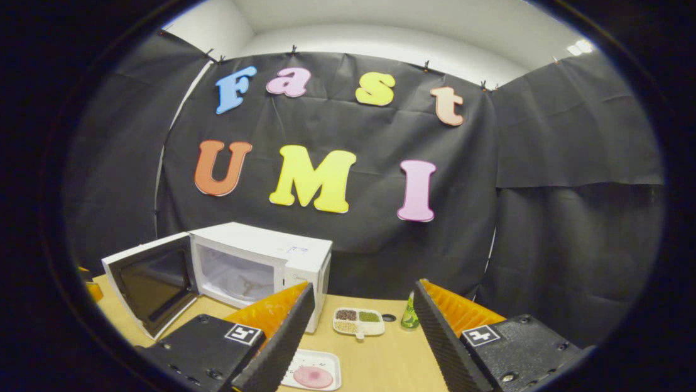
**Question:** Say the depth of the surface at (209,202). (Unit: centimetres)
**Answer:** Approx. 77.2 centimetres

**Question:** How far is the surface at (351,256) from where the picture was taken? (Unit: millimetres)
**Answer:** Approx. 810 millimetres

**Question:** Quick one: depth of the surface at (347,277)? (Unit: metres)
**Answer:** Approx. 0.800 metres

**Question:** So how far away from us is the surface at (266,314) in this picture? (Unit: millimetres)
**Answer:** Approx. 88 millimetres

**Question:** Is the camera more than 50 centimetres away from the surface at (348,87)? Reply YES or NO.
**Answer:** YES

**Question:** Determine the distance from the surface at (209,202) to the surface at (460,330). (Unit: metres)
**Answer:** Approx. 0.994 metres

